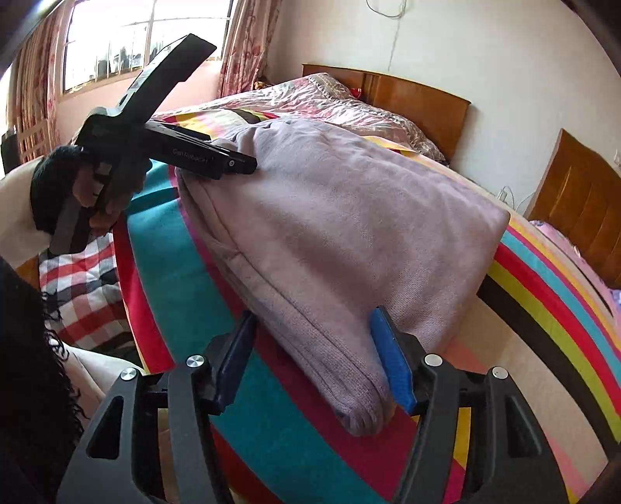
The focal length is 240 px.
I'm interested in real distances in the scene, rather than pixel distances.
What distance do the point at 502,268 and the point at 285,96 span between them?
1734mm

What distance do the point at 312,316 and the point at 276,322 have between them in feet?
0.06

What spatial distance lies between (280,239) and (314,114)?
1.54 m

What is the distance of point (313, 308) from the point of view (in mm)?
108

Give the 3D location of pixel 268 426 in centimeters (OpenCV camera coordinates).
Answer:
(-2.1, 8.2, 9.3)

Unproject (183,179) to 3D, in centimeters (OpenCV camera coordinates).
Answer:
(-10.9, -6.5, 17.4)

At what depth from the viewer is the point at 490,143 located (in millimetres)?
1055

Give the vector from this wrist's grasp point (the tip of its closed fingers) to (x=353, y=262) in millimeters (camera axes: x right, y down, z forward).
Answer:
(22, -33, 1)

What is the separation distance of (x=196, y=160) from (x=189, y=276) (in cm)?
8.5

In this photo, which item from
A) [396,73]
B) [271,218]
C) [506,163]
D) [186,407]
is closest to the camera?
[186,407]

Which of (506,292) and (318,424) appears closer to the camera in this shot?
(318,424)

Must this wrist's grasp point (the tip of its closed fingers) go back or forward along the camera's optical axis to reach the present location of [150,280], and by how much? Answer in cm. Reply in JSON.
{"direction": "forward", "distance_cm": 2.0}

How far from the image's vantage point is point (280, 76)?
2004 mm

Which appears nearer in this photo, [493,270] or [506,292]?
[506,292]

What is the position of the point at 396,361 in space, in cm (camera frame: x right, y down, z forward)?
(3.1, 3.9, 7.9)

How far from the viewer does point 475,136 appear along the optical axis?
111.0cm

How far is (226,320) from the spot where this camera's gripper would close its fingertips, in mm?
54

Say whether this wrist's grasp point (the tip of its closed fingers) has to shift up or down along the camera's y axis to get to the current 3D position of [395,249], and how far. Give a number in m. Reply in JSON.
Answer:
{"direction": "up", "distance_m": 0.041}

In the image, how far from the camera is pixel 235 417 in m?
0.09

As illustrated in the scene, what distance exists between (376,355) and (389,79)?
1848 mm

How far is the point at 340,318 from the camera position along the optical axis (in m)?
0.11

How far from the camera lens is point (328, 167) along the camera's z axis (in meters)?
0.18

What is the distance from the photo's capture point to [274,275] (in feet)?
0.39

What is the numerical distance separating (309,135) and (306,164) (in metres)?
0.06

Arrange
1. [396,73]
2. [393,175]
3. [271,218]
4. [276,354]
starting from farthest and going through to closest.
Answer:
[396,73]
[393,175]
[271,218]
[276,354]

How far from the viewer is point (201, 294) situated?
0.487 ft

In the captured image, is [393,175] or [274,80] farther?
[274,80]
